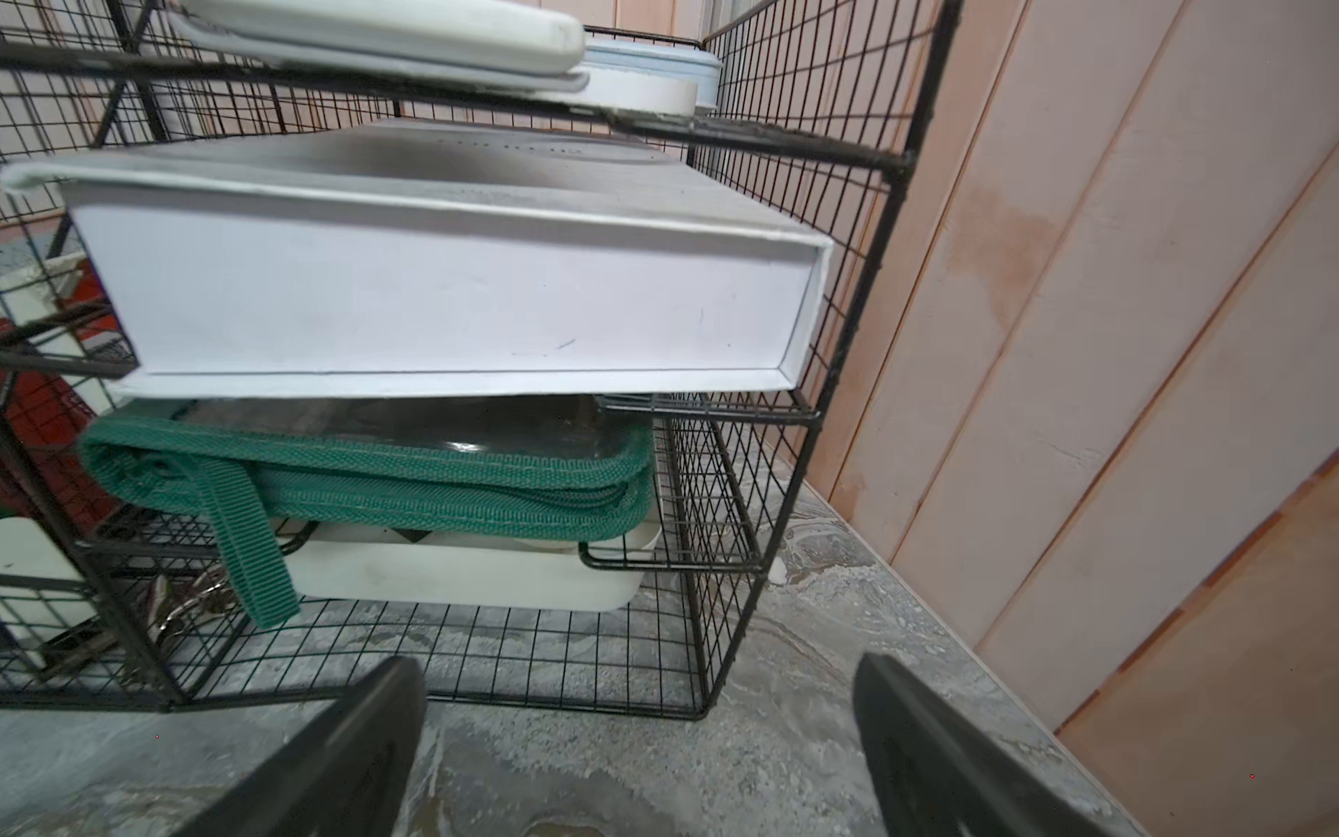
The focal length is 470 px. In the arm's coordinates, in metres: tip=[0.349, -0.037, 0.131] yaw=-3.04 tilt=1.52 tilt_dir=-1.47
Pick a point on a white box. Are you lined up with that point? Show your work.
White box: pixel (397, 257)
Spot straight below the gripper: below the picture
Offset right in the picture ≈ -0.062 m
Offset up in the picture ≈ 0.053 m
Picture right, in the arm's axes = (cos(yaw), sin(yaw)) = (cos(-3.04), sin(-3.04)) = (-0.995, -0.101)
Picture up, in the arm's axes = (-sin(yaw), cos(yaw)) = (0.101, -0.995)
Move = offset right × picture right + offset up × picture up = -0.062 × (-0.995, -0.101) + 0.053 × (0.101, -0.995) = (0.067, -0.046) m
Goal = tip + move = (0.349, -0.037) + (0.067, -0.046) = (0.416, -0.083) m
Distance to move = √(0.067² + (-0.046)²) = 0.081 m
Lined up (within 0.02 m)? 0.081 ≥ 0.02, so no
